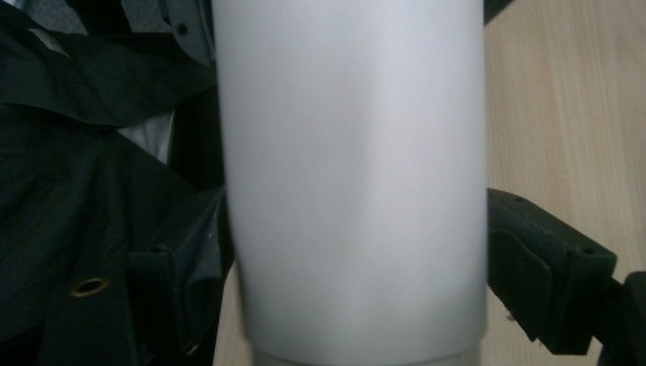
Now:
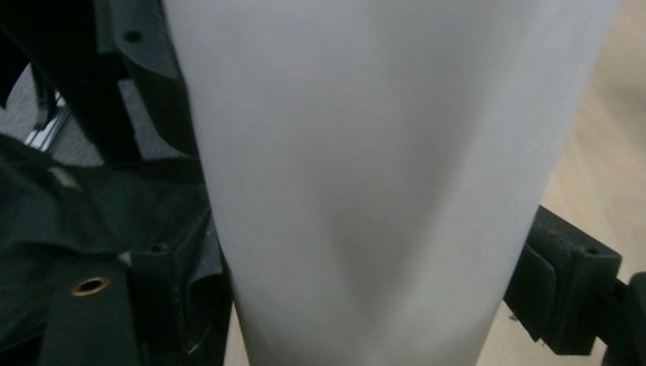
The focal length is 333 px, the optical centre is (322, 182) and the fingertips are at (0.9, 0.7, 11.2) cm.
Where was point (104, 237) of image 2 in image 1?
[101, 111]
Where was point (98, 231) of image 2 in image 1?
[94, 103]
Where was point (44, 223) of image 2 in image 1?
[35, 86]
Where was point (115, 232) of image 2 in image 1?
[111, 107]
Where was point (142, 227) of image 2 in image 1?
[141, 104]
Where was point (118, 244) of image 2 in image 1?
[117, 119]
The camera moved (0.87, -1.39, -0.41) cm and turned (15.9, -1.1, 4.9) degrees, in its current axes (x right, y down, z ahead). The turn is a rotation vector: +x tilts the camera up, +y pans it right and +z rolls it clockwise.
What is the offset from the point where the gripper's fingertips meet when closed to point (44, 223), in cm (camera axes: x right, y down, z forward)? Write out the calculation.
Same point in image 1: (35, 86)
Lens distortion: small
Corrected for the turn = (35, 86) rotated by (-15.9, 1.1, -4.9) degrees = (51, 205)
Parallax in y = 205 − 223 = -18 px
Pixels from centre = 205 − 182 = 23 px
Depth = (focal length × move down − pixels from centre × move ahead) ÷ parallax = (333 × (-1.39) − 23 × (-0.41)) ÷ (-18) = (-462.87 − (-9.43)) ÷ (-18) = -453.44 ÷ (-18) = 25.2 cm
Right of the camera ≈ -21.3 cm
Down from the camera ≈ 3.1 cm
Offset = (right, down, depth) − fingertips = (-21.3, 3.1, 25.2) − (0.9, 0.7, 11.2) = (-22.2, 2.4, 14.0) cm
Between the fingers? no
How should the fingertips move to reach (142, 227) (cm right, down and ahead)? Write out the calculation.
Same point in image 1: (141, 104)
Lens distortion: small, but there's too little parallax to triangulate reliably
Depth by eye ≈ 29.3 cm
Right of the camera ≈ -16.0 cm
Down from the camera ≈ 4.0 cm
Offset = (right, down, depth) − fingertips = (-16.0, 4.0, 29.3) − (0.9, 0.7, 11.2) = (-16.9, 3.3, 18.1) cm
Between the fingers? no
